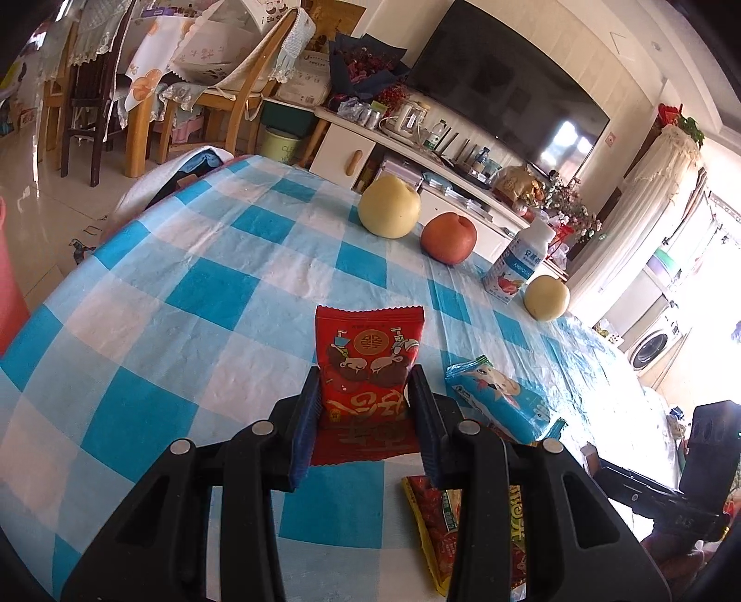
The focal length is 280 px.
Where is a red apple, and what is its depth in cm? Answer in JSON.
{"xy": [448, 237], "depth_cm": 36.0}
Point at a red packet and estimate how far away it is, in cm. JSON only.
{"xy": [366, 352], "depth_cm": 11.5}
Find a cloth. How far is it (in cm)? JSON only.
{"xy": [184, 329], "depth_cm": 15.3}
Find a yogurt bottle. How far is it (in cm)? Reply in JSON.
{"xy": [526, 251], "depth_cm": 34.9}
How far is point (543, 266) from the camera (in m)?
1.52
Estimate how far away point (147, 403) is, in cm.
11.0
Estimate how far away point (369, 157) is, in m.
1.30
